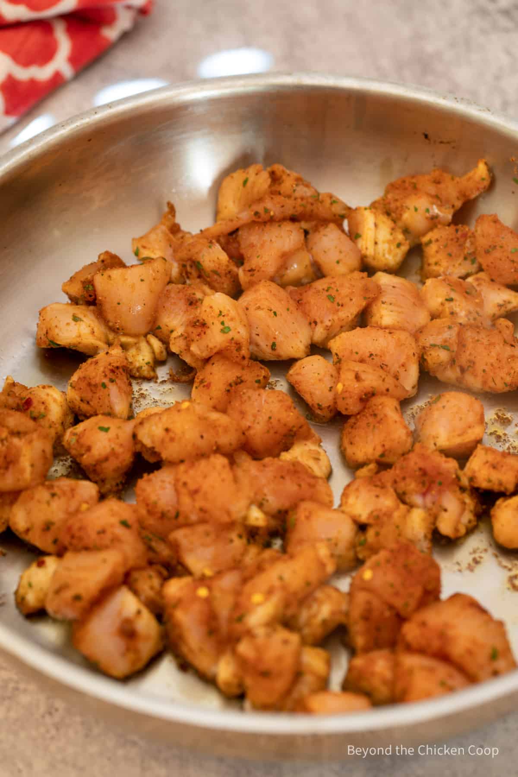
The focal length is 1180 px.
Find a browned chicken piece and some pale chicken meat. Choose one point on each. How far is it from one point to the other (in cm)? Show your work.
Browned chicken piece: at (431, 198), depth ≈ 54.9 cm
Pale chicken meat: at (334, 304), depth ≈ 51.1 cm
Offset in the image plane ≈ 7.0 cm
Depth offset = 54.9 − 51.1 = 3.8 cm
Straight-line distance = √(offset in the image plane² + depth offset²) = √(7.0² + 3.8²) = 8.0 cm
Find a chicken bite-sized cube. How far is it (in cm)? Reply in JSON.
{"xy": [186, 434], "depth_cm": 45.1}
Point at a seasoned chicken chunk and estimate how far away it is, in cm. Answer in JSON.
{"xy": [118, 635], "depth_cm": 41.1}
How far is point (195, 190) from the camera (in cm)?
58.1
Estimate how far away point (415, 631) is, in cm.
40.3
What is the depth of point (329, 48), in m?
0.700
